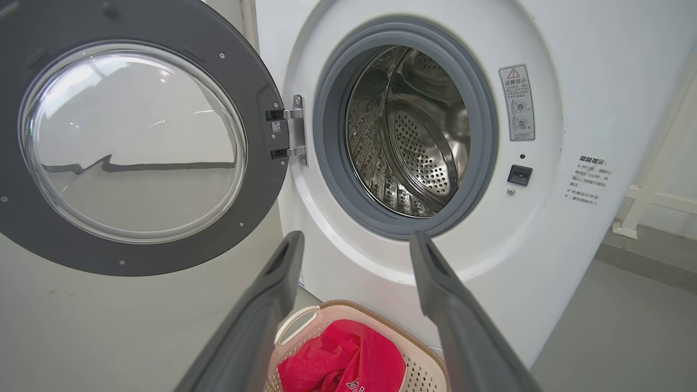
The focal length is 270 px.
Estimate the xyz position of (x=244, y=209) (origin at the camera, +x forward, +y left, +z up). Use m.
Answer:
(0.510, 0.190, -0.029)

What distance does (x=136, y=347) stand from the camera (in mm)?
585

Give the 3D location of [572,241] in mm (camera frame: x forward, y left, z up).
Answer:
(276, -243, -50)

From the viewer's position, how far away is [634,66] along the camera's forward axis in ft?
0.672

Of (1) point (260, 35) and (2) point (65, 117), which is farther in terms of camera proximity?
(1) point (260, 35)

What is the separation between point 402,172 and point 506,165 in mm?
421

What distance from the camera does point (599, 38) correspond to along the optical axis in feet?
0.702

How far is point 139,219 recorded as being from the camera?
416mm

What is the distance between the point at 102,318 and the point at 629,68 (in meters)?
1.053

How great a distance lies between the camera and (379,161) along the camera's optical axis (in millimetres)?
706

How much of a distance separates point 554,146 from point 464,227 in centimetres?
15.1

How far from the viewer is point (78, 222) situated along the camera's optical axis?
1.224 feet

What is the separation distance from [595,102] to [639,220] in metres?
0.909

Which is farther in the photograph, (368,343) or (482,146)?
(368,343)

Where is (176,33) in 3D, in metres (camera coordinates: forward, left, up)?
(0.365, 0.234, 0.226)

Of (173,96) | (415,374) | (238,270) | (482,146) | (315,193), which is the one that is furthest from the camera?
(238,270)

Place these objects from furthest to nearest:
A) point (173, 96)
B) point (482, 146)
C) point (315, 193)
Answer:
point (315, 193), point (173, 96), point (482, 146)

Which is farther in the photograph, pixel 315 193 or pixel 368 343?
pixel 315 193

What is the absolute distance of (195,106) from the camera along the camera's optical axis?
1.303 ft

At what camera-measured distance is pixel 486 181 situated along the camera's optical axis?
1.100 ft

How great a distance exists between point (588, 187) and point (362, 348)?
37.0 centimetres

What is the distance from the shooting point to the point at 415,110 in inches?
26.43

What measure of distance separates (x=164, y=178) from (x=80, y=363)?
0.504 metres
